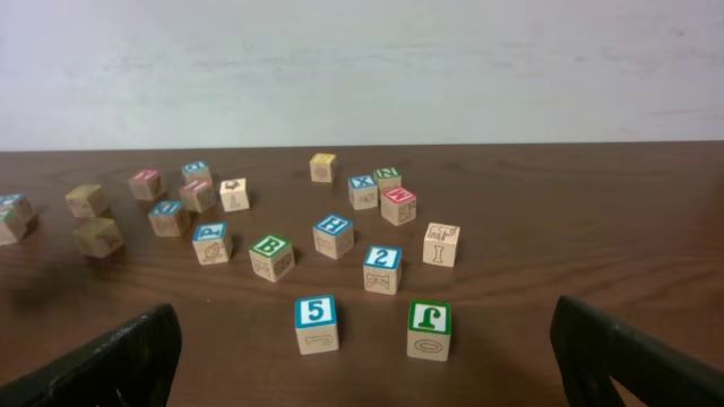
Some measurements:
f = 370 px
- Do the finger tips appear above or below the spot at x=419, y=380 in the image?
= above
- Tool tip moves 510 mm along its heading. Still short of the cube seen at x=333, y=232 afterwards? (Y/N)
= N
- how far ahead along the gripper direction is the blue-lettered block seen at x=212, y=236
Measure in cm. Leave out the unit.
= 24.1
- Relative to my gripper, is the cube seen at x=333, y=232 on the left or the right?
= left
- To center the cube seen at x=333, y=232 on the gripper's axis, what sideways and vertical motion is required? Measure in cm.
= 2.6 to the left; 10.6 down
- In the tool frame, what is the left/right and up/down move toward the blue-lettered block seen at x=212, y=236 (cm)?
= 14.6 to the left; 11.0 down
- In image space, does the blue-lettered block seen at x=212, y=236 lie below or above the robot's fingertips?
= above
